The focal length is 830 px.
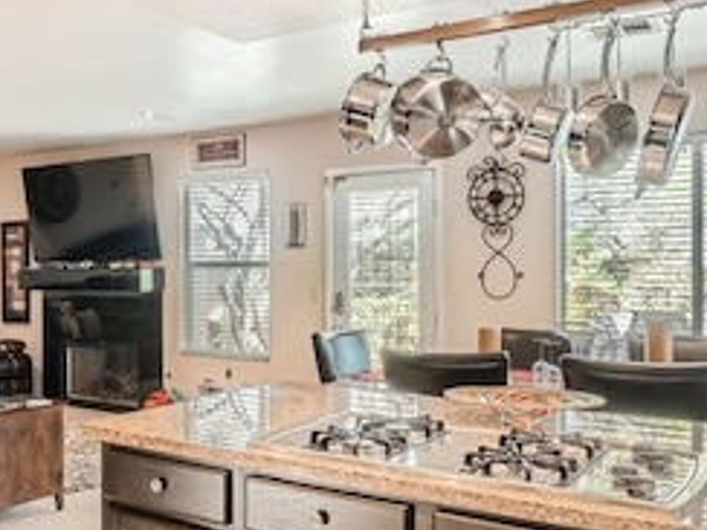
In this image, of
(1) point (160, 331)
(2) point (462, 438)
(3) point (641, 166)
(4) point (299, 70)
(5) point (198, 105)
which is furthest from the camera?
(1) point (160, 331)

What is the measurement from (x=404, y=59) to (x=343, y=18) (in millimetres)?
1586

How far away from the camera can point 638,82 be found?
561 centimetres

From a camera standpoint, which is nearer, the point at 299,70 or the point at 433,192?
the point at 299,70

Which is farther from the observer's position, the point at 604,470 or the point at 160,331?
the point at 160,331

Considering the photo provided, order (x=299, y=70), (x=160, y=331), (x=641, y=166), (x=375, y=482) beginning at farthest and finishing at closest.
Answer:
(x=160, y=331) → (x=299, y=70) → (x=641, y=166) → (x=375, y=482)

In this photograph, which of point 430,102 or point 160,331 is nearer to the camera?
point 430,102

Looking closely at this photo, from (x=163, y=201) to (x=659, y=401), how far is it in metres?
5.16

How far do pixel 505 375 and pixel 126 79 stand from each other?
9.86 ft

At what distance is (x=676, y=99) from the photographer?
109 inches

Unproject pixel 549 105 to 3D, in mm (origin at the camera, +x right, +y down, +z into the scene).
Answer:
(597, -519, 2886)

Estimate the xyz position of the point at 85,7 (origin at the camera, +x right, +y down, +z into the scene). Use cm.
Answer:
(-119, -115, 350)

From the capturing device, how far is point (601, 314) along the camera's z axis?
5.76 meters

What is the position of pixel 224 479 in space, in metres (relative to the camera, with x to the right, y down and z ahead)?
(-0.34, 0.55, 2.11)

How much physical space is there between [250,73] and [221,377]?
310 centimetres

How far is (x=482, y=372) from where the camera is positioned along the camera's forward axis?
338cm

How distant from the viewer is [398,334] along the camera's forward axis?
6413 millimetres

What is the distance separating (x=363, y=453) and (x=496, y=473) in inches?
12.1

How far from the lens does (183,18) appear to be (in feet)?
10.0

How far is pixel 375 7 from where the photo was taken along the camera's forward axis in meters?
3.03

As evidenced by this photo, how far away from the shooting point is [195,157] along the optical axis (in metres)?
7.26

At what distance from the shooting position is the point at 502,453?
82.2 inches

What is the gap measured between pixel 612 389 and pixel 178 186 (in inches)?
195
